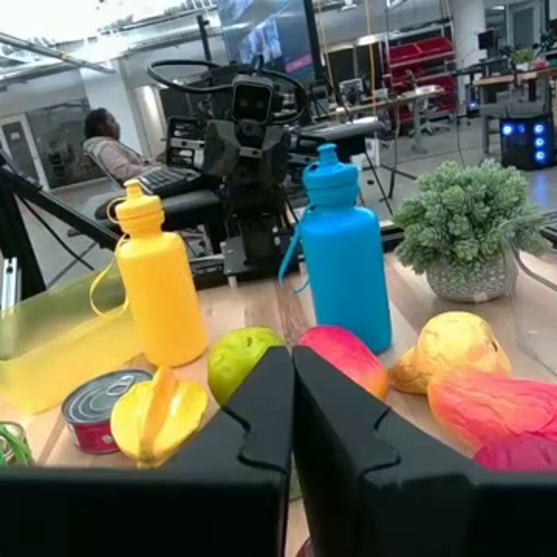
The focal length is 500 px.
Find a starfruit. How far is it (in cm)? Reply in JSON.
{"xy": [157, 415], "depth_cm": 37.3}
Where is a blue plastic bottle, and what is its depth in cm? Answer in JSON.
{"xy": [339, 237], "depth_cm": 43.8}
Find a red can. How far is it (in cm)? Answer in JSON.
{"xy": [88, 404], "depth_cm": 44.5}
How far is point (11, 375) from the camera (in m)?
0.49
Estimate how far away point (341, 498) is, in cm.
6.8
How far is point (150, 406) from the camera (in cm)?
37.9
